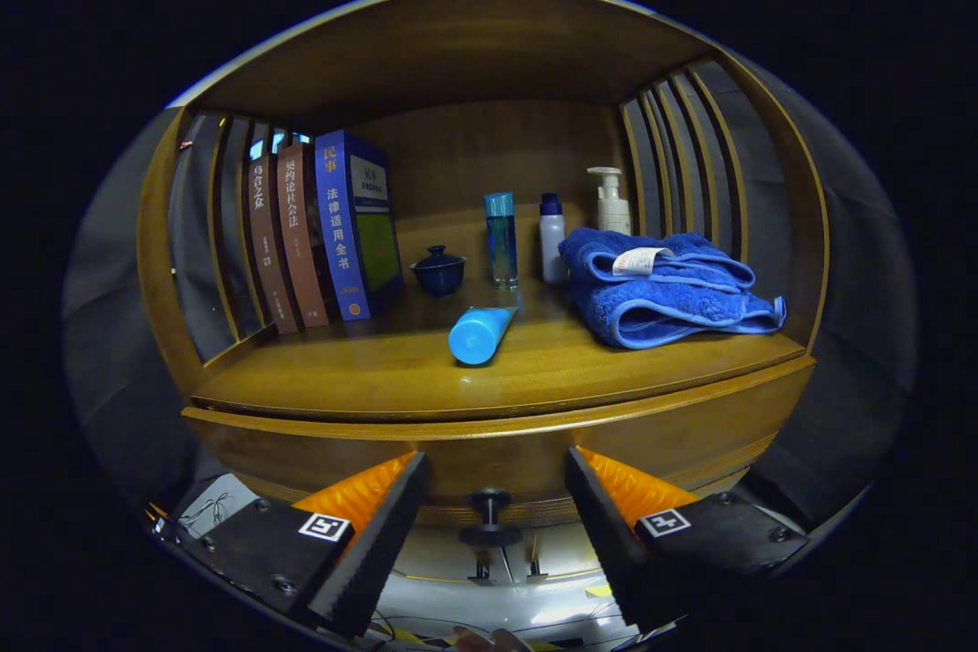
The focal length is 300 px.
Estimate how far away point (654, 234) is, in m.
0.385
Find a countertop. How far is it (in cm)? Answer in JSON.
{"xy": [379, 371], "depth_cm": 19.2}
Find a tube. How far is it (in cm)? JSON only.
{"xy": [479, 333], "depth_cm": 18.7}
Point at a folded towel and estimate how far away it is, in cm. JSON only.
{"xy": [660, 290], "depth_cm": 17.6}
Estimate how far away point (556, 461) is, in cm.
13.3
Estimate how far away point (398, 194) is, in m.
0.413
